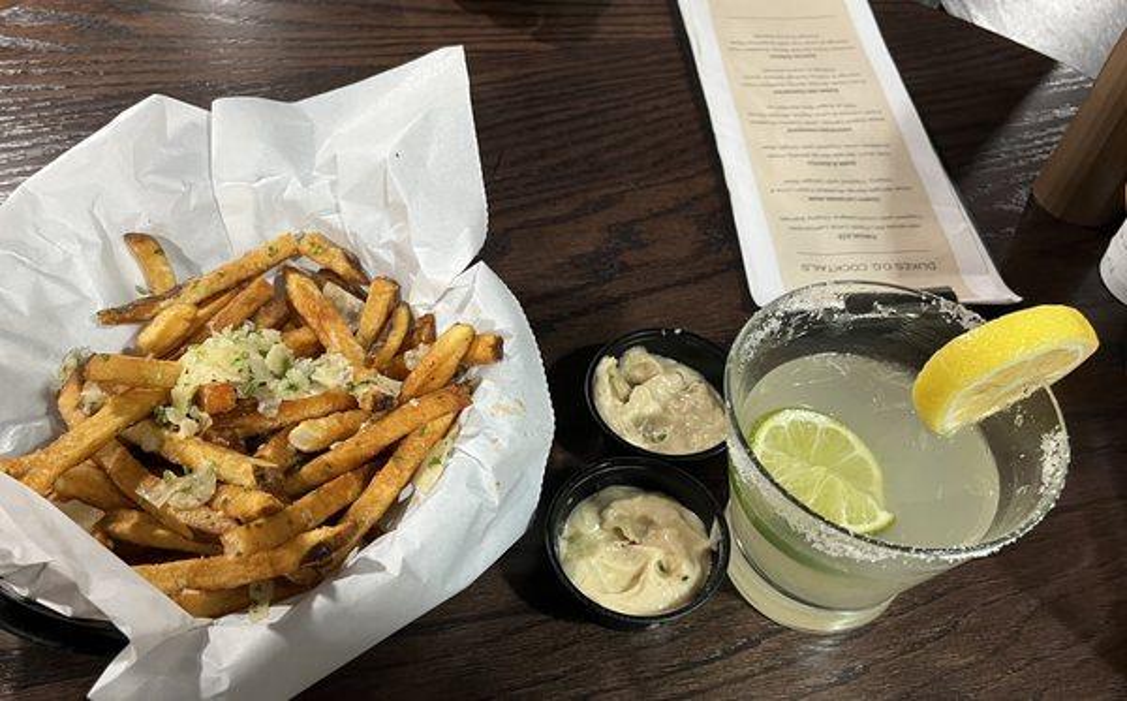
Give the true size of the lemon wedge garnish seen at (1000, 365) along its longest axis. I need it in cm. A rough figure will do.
6 centimetres.

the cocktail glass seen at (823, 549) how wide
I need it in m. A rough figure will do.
0.10 metres.

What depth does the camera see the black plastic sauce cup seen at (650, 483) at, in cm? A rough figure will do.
55 centimetres.

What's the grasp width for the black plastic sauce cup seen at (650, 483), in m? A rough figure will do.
0.06 metres.

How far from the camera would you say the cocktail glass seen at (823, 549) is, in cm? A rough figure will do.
50 centimetres.

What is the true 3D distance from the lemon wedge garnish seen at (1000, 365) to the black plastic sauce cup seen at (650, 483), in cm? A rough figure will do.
12 centimetres.

